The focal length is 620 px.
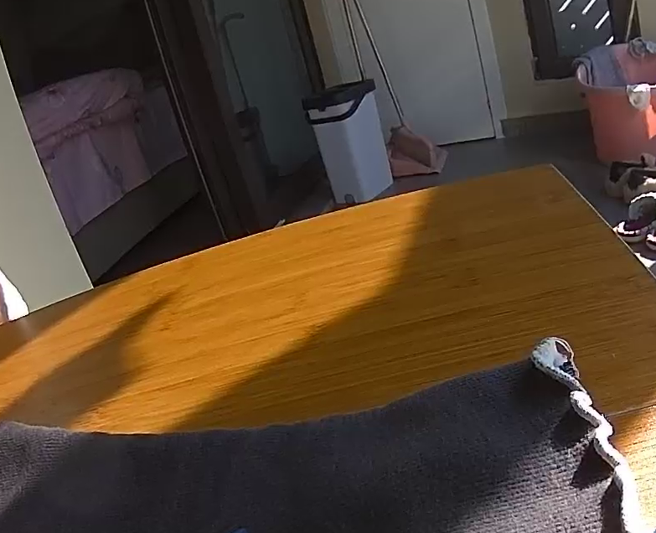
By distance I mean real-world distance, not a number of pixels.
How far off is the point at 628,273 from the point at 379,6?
2303 millimetres

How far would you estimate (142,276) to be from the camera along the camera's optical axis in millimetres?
463

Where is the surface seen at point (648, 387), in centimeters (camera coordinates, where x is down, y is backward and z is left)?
(4.0, -19.5, -11.1)

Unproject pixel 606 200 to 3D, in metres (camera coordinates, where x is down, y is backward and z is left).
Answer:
(-0.206, -1.631, -0.764)

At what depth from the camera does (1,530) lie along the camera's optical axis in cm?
21.5

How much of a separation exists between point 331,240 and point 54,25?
179.7cm

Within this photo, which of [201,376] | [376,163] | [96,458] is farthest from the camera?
[376,163]

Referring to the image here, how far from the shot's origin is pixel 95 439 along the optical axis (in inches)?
9.17

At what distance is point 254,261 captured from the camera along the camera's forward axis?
41.1 cm

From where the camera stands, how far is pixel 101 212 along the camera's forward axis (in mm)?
2067

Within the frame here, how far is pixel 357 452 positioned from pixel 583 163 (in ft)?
6.52

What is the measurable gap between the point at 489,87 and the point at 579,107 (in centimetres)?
37.1

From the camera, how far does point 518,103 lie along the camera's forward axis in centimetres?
241.5

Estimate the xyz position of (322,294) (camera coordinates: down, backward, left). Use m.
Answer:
(0.015, -0.336, 0.003)

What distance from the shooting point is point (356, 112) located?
2.07 m

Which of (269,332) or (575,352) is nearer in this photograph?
(575,352)

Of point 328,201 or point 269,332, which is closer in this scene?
point 269,332

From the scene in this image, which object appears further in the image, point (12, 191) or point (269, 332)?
point (12, 191)

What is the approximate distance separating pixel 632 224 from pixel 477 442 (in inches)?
56.27

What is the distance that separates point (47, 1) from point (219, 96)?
2.243 ft

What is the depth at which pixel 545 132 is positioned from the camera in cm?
232.6

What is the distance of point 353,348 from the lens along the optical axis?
27.7 centimetres

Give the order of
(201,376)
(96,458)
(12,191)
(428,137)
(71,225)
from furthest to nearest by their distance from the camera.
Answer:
(428,137) > (71,225) > (12,191) > (201,376) > (96,458)
